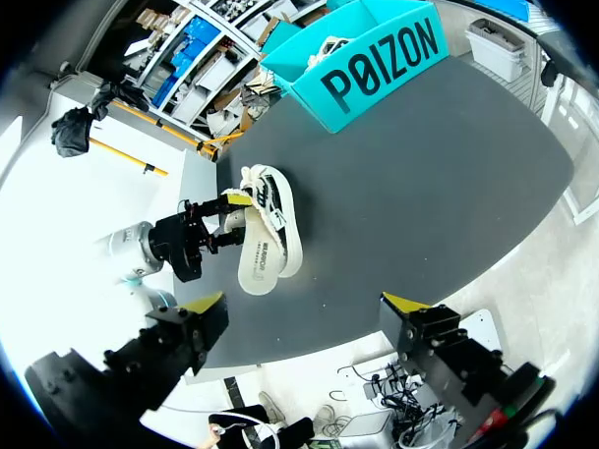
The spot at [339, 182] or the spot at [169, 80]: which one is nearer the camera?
the spot at [339, 182]
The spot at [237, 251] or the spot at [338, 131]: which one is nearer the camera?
the spot at [338, 131]
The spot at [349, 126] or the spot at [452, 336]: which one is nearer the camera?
the spot at [452, 336]
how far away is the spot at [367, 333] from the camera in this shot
approximately 0.271 m
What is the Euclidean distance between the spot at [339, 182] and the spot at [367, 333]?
approximately 0.267 m
